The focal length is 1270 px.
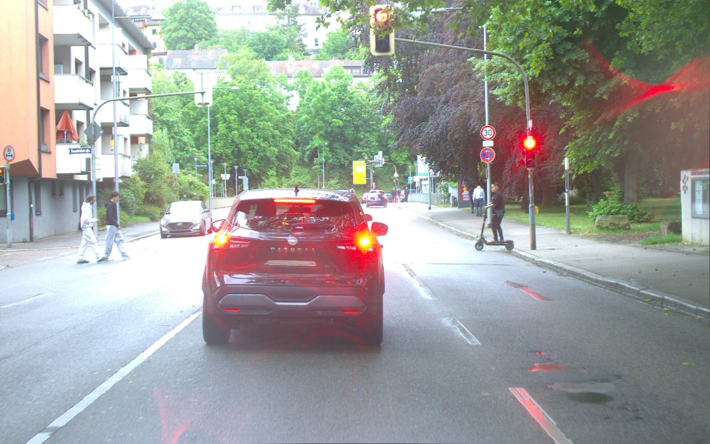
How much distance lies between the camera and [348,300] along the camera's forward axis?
12.0 meters

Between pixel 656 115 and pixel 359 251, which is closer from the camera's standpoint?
pixel 359 251

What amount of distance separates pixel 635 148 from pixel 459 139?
2146 cm

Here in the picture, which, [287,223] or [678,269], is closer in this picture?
[287,223]

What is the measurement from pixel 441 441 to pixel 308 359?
13.6ft

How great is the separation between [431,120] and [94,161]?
2881 cm

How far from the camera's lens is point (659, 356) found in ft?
41.2

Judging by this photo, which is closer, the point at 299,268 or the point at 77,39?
the point at 299,268

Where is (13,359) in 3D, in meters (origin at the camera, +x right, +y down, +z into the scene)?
(-3.25, 1.35, 12.14)

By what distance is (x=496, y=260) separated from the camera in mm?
30556

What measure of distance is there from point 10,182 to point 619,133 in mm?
23210

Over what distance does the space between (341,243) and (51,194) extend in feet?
128

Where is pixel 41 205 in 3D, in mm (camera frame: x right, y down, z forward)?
(-11530, -436, 46941)

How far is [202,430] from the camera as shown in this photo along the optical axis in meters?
8.37

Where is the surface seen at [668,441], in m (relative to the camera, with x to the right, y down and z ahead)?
(2.04, 1.44, 8.18)

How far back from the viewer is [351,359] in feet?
39.6

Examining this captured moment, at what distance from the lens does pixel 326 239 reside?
1214 centimetres

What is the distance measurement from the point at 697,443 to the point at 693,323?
8.09m

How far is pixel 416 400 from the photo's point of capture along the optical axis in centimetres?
977

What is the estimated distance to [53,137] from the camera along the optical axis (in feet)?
162

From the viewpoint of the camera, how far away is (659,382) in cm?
1066

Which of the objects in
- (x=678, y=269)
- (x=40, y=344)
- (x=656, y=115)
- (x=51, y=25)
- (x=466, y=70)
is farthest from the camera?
(x=466, y=70)

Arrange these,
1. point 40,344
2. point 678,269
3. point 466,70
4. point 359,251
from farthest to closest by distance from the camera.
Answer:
point 466,70, point 678,269, point 40,344, point 359,251
